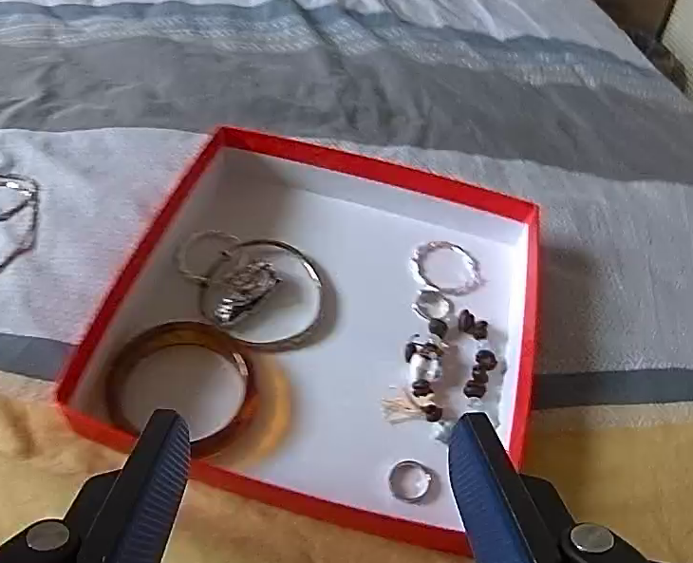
Estimate the true distance between pixel (x=477, y=397) and pixel (x=432, y=340). Tell me briefly.
=> About 4.0cm.
Is the gap between the camera and the red box at (x=383, y=170) smaller than 16cm? Answer "NOT_FOUND" if you can't see it.
=> nope
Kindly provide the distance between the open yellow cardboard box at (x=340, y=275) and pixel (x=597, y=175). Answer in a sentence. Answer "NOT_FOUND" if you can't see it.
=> NOT_FOUND
depth of pixel (x=387, y=164)
Tell me briefly.
=> Maybe 34.6cm.
